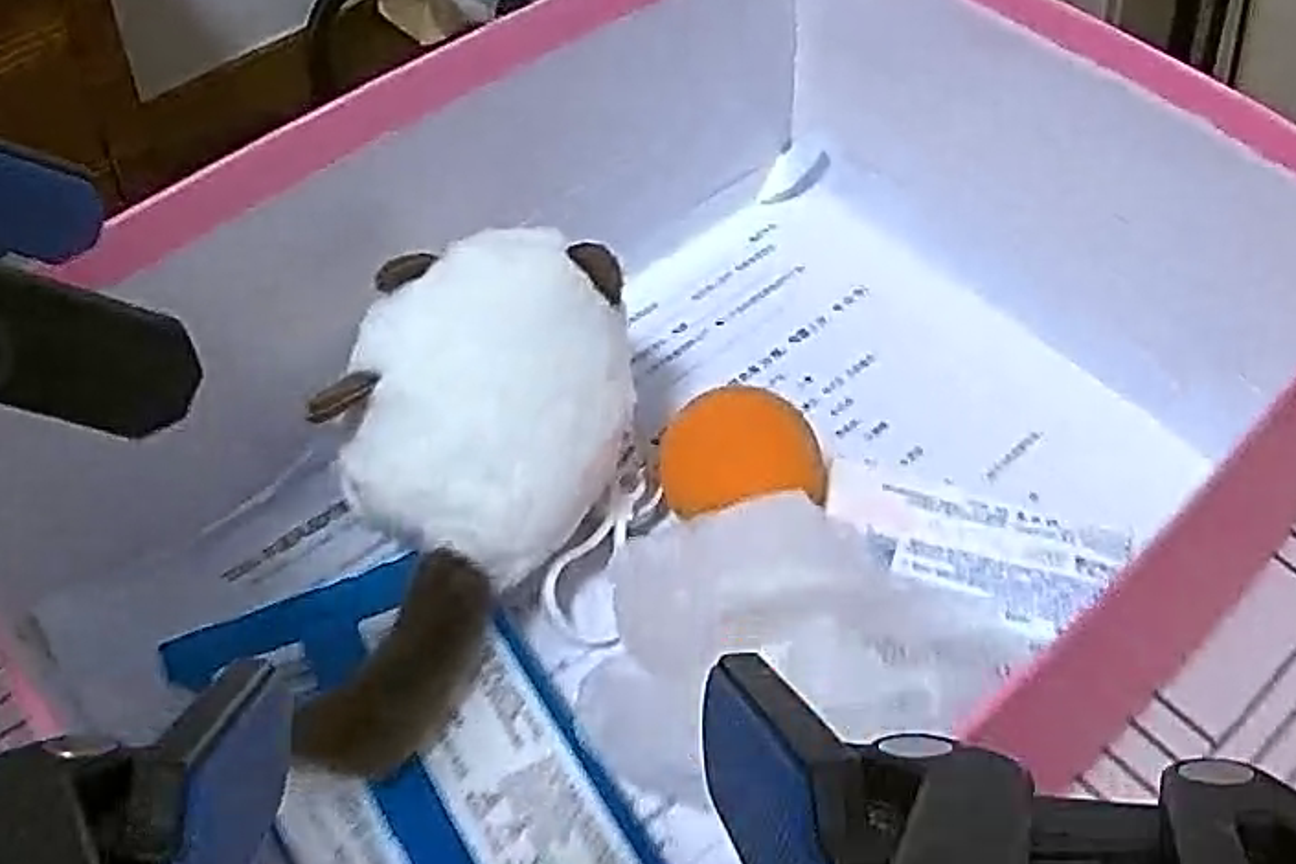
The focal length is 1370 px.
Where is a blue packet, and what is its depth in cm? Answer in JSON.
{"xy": [495, 857], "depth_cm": 28.2}
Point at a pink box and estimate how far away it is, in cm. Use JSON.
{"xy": [1212, 103], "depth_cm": 29.5}
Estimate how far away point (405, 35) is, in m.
1.667
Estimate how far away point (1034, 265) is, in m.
0.377
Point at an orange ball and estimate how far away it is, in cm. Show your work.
Position in the image: (743, 453)
Opposite edges: (659, 457), (818, 440)
Size in the image = √((818 − 659)² + (457 − 440)²) = 160 px
Real size ≈ 4.0 cm
Depth = focal length × real size / size in the image = 1370 × 4.0 / 160 = 34.2 cm
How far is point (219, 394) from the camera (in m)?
0.345
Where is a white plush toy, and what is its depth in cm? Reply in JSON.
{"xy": [495, 397], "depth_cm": 31.6}
